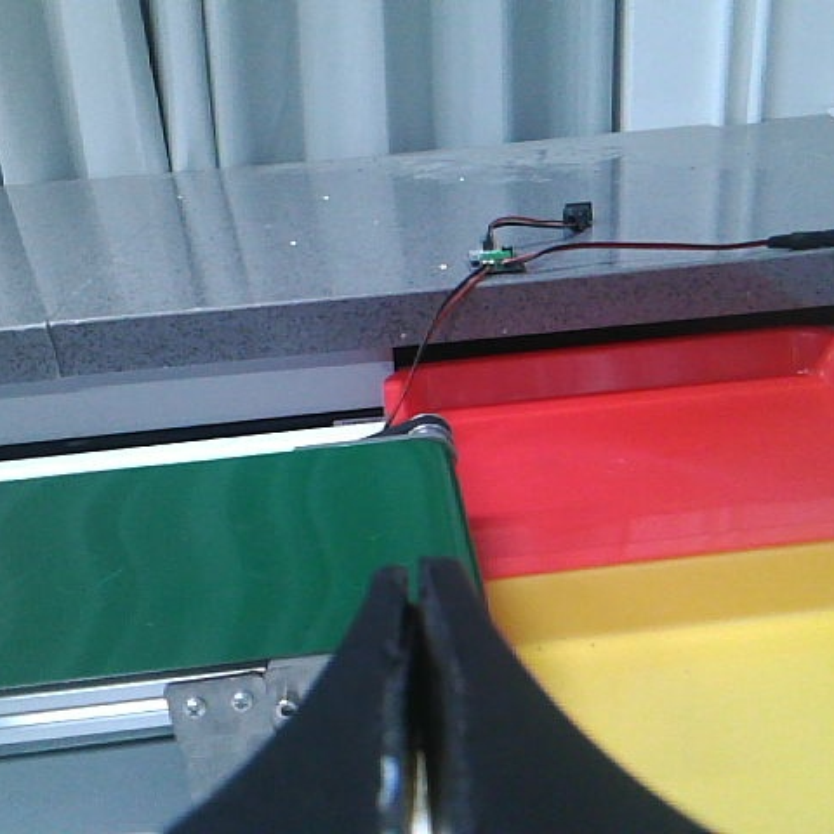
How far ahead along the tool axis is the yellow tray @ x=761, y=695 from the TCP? About 0.18 m, forward only.
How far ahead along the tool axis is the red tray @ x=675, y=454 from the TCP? About 0.38 m, forward only.
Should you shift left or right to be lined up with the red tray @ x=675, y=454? I'm going with right.
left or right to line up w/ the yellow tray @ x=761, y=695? Pretty sure it's right.
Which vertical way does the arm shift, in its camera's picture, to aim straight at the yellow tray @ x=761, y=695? Camera frame says down.
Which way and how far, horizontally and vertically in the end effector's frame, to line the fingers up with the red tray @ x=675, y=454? It's 0.16 m to the right and 0.15 m down in the gripper's frame.
